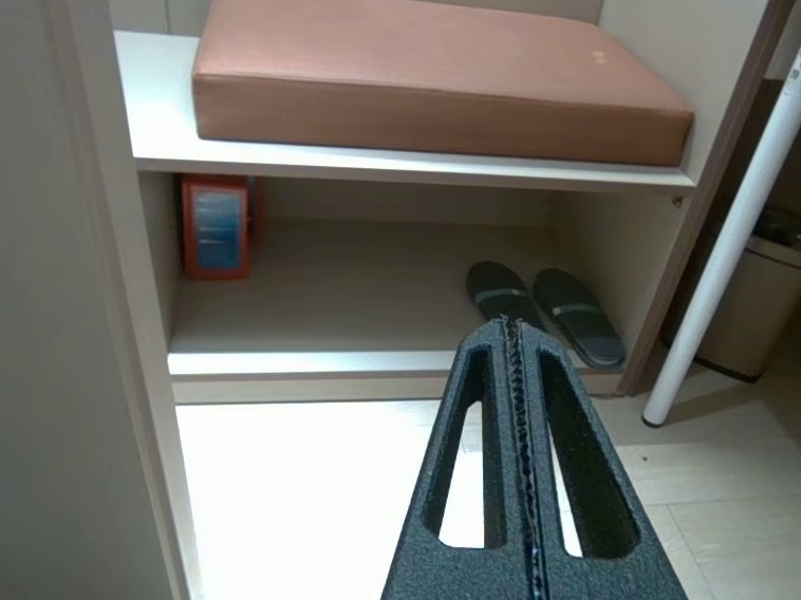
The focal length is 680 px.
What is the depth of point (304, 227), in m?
1.41
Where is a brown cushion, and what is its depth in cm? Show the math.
Pixel: (371, 73)
Opposite edges: (195, 62), (673, 90)
Size in pixels = sqrt((673 - 195)^2 + (90 - 62)^2) = 479 px
Actual size: about 69.7 cm
Distance = focal length * actual size / size in pixels = 680 * 69.7 / 479 = 98.9 cm
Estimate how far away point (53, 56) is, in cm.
39.8
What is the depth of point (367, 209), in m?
1.45
